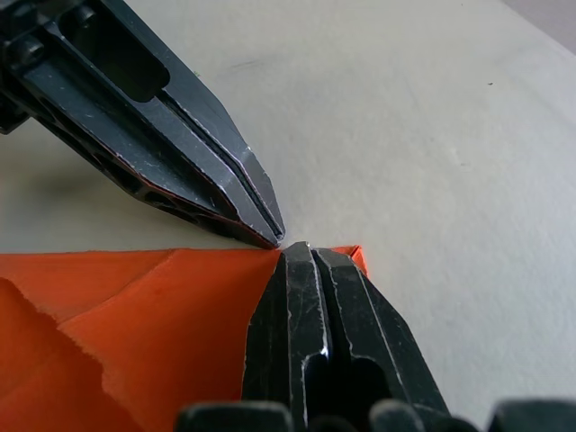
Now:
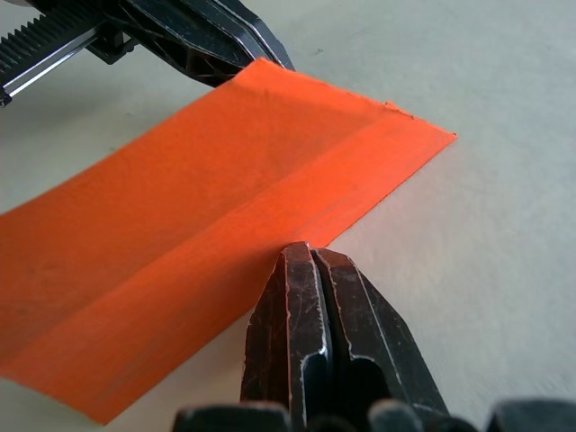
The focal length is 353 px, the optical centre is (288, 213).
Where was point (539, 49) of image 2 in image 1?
[430, 121]
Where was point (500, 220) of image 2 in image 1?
hidden
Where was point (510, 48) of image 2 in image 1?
[405, 113]
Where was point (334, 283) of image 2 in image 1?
on the gripper
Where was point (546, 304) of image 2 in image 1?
out of view
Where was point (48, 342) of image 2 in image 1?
out of view
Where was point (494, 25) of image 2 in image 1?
[392, 82]
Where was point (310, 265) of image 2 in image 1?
on the gripper
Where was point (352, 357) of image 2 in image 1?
on the gripper
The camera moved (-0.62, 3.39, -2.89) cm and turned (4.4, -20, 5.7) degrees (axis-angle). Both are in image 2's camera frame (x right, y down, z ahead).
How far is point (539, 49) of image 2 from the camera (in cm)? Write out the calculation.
Match in image 1: (430, 121)
Lens distortion: small
Corrected for the turn = (430, 121) rotated by (-4.4, 20, -5.7) degrees = (587, 108)
Disparity in y = 108 - 49 = 59 px
Pixels from centre = 108 - 213 = -105 px
Depth = (focal length * move down - pixels from centre * move ahead) / disparity = (353 * 3.39 - (-105) * (-2.89)) / 59 = (1196.67 - 303.45) / 59 = 893.22 / 59 = 15.1 cm
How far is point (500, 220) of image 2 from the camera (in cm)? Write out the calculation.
Match in image 1: hidden, so can't triangulate
Depth by eye ≈ 10.9 cm
